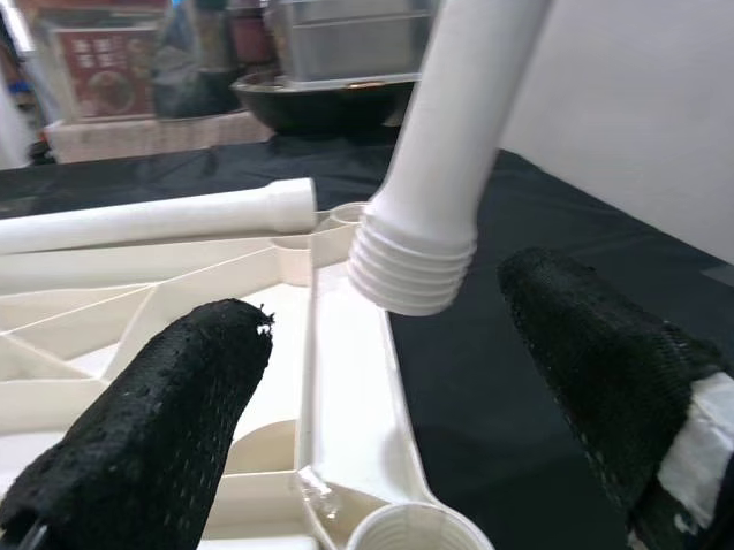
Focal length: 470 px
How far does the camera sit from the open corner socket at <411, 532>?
6.8 inches.
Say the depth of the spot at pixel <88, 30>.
37.0 inches.
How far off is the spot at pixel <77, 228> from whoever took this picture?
14.7 inches.
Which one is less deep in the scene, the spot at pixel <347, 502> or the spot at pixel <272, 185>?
The spot at pixel <347, 502>.
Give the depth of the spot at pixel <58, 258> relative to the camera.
14.3 inches.
